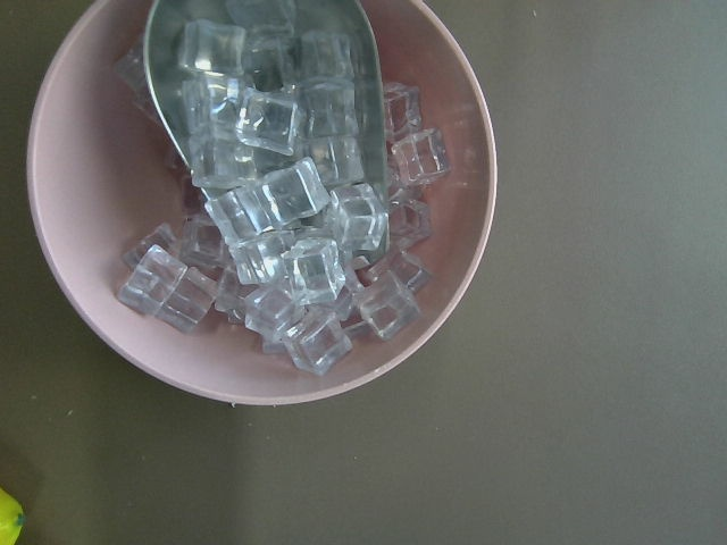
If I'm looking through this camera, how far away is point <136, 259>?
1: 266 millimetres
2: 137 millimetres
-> 1
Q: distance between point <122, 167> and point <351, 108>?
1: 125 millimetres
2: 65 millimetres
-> 1
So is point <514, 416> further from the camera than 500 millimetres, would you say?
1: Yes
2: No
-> 2
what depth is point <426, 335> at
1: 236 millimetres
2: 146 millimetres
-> 1
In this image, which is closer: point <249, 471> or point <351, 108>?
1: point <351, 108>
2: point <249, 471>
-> 1
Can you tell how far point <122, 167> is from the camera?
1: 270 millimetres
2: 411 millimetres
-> 1
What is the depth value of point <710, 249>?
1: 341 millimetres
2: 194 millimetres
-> 1
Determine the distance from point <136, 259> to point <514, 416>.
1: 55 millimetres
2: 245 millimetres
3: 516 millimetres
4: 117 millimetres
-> 2
